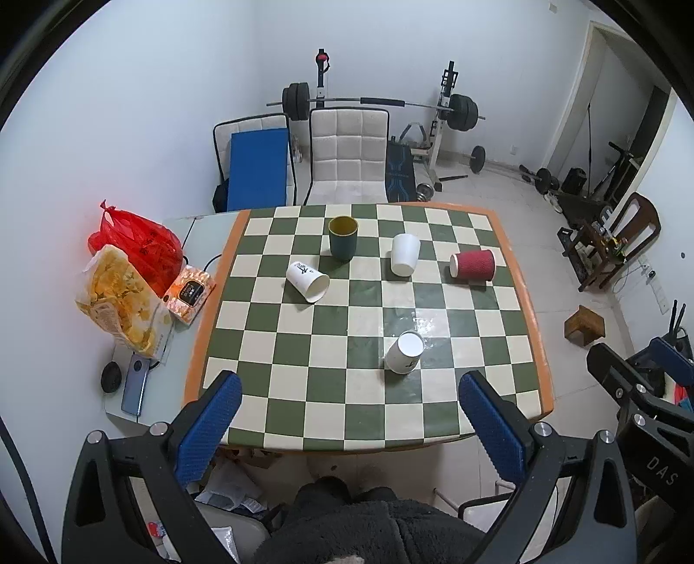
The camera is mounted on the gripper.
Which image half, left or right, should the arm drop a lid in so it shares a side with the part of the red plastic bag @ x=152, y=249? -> left
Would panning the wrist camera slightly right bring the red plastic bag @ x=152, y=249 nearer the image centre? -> no
